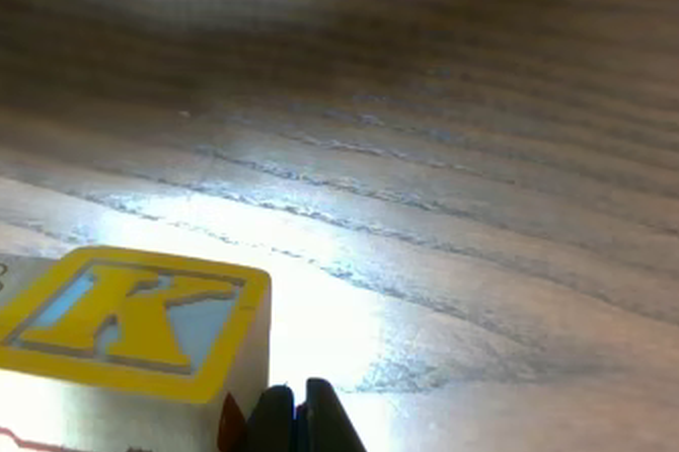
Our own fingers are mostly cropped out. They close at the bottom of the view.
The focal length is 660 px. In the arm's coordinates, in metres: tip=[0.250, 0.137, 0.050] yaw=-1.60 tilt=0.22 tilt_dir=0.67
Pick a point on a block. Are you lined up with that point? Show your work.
Block: pixel (110, 373)
Spot straight below the gripper: (322, 275)
Error right in the picture ≈ -0.017 m
Error up in the picture ≈ 0.020 m, after correcting for the viewing angle (in raw pixels, the point is below the landing spot)
Picture right, in the arm's axes = (cos(yaw), sin(yaw)) = (cos(-1.60), sin(-1.60)) = (-0.029, -1.000)
Picture up, in the arm's axes = (-sin(yaw), cos(yaw)) = (1.000, -0.029)
Move = error right · picture right + error up · picture up = -0.017 · (-0.029, -1.000) + 0.020 · (1.000, -0.029) = (0.020, 0.016) m
Target = tip + move = (0.250, 0.137) + (0.020, 0.016) = (0.270, 0.153) m
Distance to move = √(0.020² + 0.016²) = 0.026 m
Lined up (within 0.02 m)? 0.026 ≥ 0.02, so no
